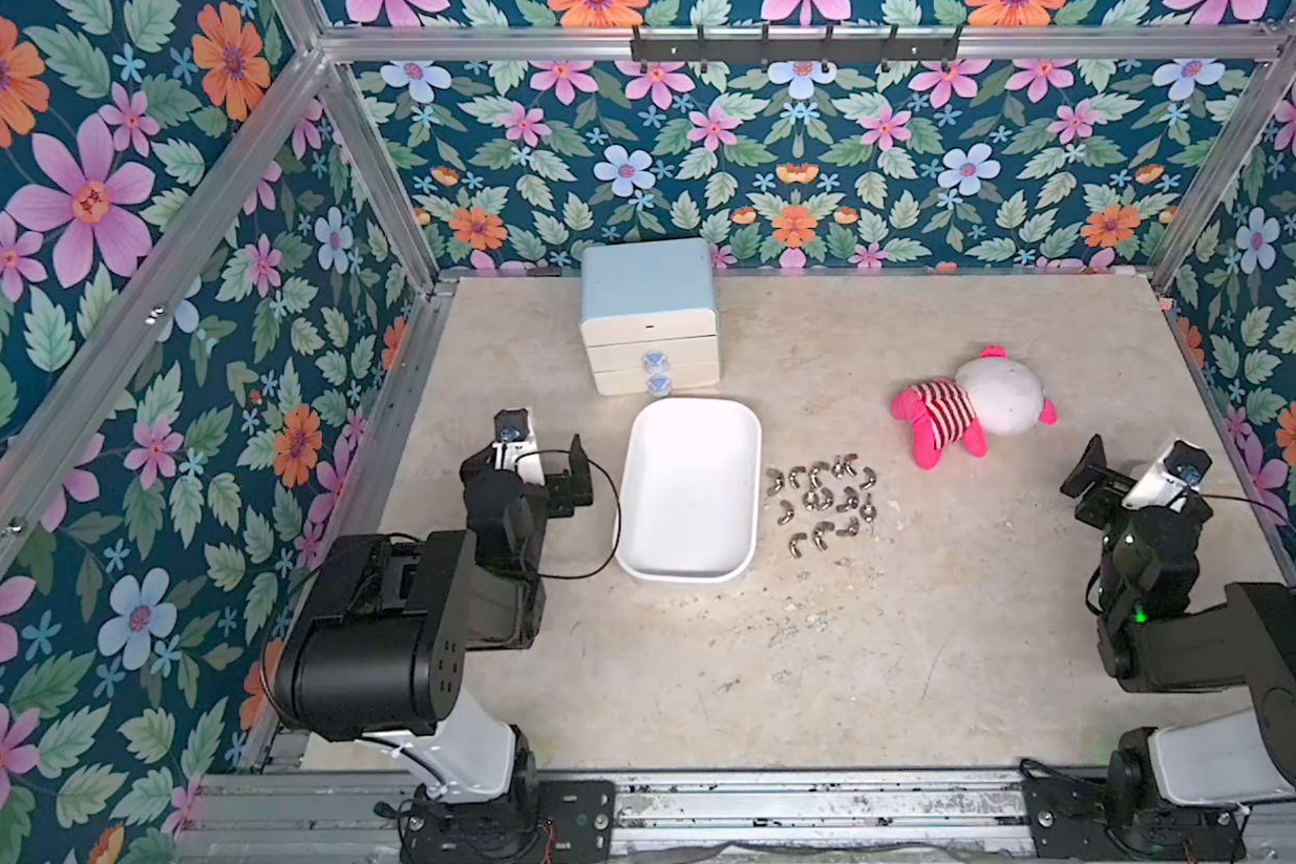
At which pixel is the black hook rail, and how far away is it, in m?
(701, 48), 0.955 m
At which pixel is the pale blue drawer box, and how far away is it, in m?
(649, 317), 0.991 m
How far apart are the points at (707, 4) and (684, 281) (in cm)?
34.0
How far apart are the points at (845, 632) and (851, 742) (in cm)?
11.4
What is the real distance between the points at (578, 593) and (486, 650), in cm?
23.8
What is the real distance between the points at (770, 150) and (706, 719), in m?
0.73
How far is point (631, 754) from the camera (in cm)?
80.0
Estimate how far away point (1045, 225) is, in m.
1.20
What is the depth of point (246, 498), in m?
0.85
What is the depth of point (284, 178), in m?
0.92
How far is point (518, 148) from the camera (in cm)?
109.1
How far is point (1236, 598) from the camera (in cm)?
51.6
